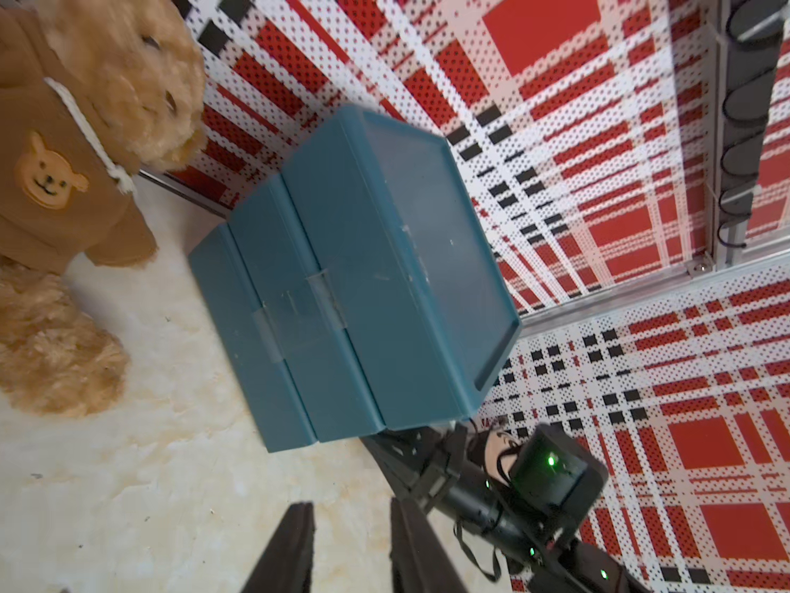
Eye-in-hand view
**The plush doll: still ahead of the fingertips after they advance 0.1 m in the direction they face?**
Yes

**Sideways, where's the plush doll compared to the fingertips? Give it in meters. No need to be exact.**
Left by 0.18 m

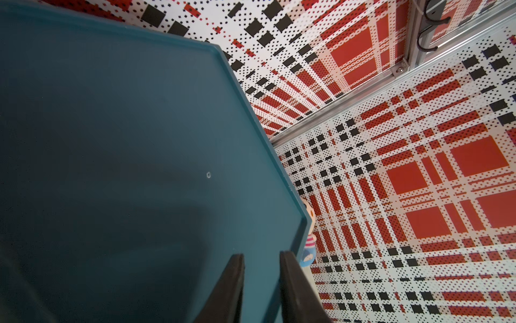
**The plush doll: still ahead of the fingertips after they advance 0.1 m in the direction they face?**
Yes

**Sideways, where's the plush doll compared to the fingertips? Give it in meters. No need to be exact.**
Right by 0.13 m

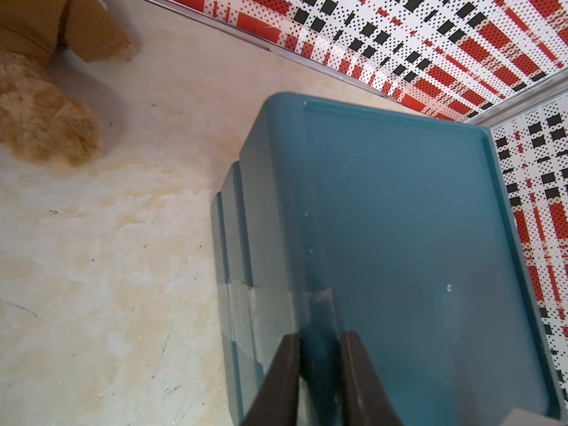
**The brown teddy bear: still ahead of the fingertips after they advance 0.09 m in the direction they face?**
Yes

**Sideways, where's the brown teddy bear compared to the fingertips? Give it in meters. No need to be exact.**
Left by 0.22 m

